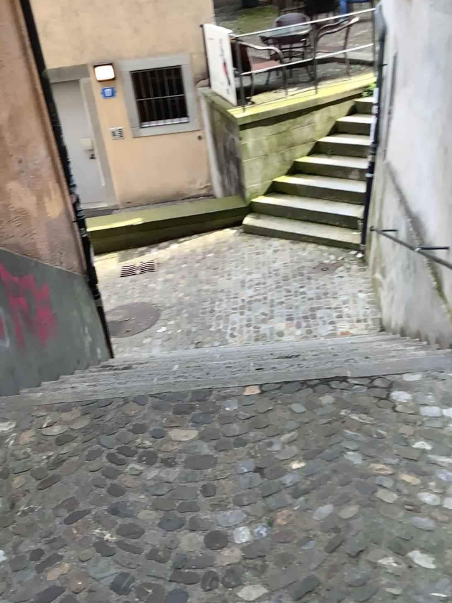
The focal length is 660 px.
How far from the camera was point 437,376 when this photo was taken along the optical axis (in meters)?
3.19

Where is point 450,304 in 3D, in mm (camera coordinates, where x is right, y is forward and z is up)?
(1283, 3738, -19)

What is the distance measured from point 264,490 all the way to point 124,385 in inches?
42.9

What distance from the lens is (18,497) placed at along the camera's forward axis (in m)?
2.80

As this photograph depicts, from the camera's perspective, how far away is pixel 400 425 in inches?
115

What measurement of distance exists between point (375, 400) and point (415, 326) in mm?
1615

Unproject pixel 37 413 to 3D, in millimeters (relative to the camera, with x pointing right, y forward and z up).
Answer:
(-944, 3341, -560)

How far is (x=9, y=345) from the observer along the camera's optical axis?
3.78 m

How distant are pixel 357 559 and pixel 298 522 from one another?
0.27 m

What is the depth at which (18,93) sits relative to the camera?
4498 mm

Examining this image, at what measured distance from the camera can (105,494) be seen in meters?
2.76

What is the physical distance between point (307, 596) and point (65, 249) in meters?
3.19

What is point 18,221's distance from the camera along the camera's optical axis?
4360 millimetres

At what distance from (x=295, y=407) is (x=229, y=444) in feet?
1.28

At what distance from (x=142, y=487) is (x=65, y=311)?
211 cm

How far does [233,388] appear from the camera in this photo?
132 inches

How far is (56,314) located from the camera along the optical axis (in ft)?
14.6

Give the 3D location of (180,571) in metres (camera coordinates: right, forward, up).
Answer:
(-0.16, 2.36, -0.96)
